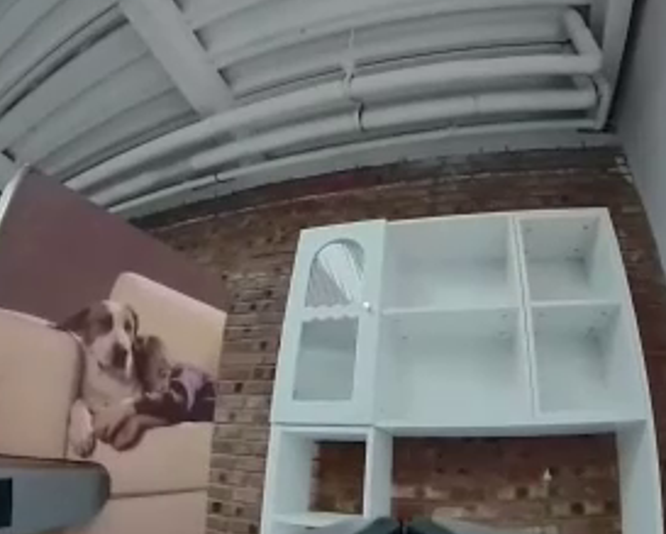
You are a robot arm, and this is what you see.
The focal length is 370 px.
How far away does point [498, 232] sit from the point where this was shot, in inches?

About 44.9 inches.

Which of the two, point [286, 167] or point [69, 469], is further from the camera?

Point [286, 167].

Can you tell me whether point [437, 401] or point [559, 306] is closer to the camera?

Point [559, 306].

